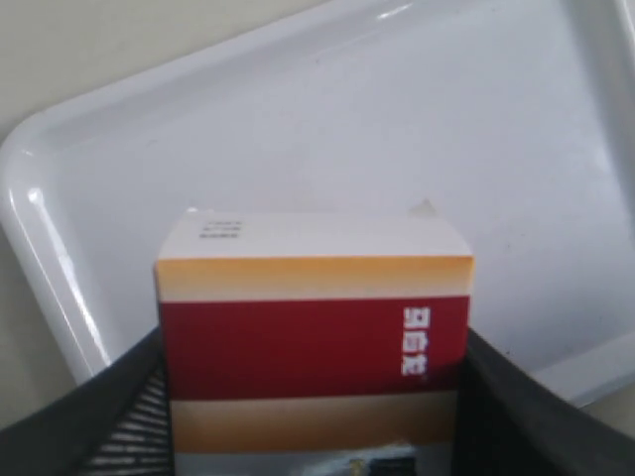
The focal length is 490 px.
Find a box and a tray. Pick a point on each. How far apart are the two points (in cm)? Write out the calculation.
Box: at (314, 326), depth ≈ 9.0 cm
Tray: at (486, 108), depth ≈ 20.7 cm
Offset in the image plane ≈ 9.8 cm
Depth offset = 20.7 - 9.0 = 11.7 cm
Distance = sqrt(offset in the image plane^2 + depth offset^2) = sqrt(9.8^2 + 11.7^2) = 15.3 cm
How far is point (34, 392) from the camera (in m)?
0.202
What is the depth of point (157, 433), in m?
0.088
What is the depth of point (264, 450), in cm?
9.5
